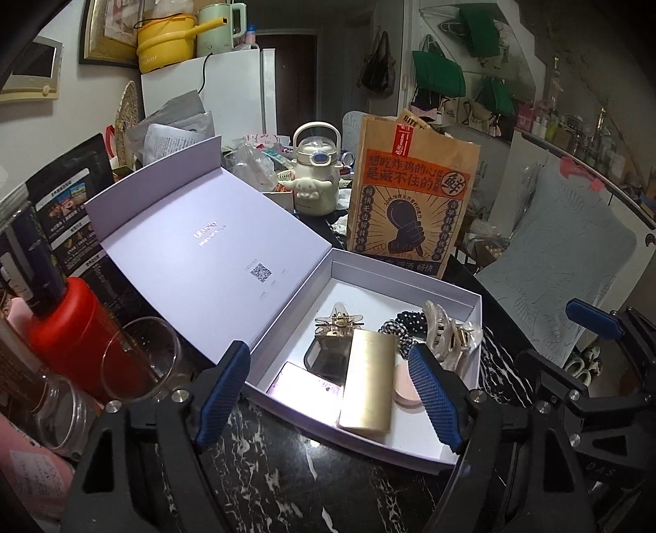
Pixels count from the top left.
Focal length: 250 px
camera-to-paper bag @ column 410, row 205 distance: 30 cm
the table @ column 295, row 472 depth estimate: 19 cm
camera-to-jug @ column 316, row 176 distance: 45 cm
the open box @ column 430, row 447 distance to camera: 20 cm
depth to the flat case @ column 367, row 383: 21 cm
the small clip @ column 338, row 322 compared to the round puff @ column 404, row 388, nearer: the round puff
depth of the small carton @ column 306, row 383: 26 cm
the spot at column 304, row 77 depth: 278 cm
